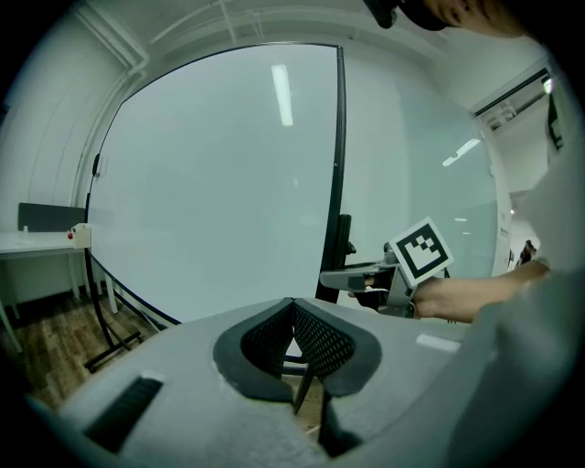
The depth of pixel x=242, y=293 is 26.4 centimetres.
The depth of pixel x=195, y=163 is 26.1 centimetres.
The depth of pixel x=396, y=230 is 70.5 centimetres.
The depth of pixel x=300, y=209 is 26.1 centimetres.
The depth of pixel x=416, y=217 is 67.5 centimetres.
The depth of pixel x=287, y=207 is 26.1 centimetres.
